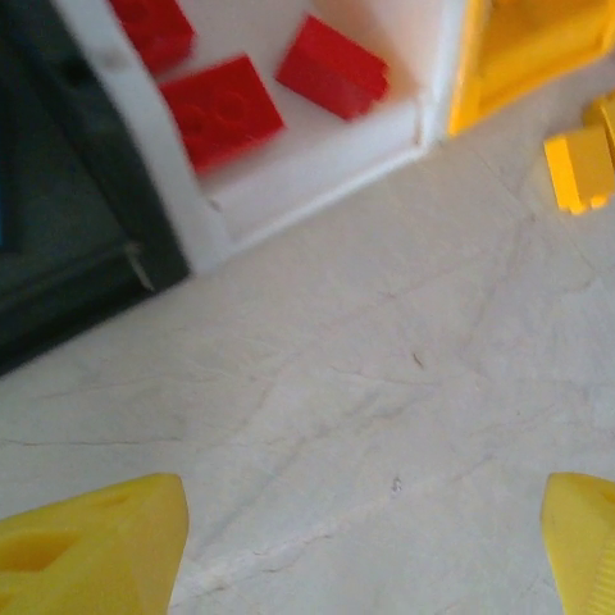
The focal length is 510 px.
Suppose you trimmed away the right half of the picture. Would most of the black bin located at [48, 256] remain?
yes
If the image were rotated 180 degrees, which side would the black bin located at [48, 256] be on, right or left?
right
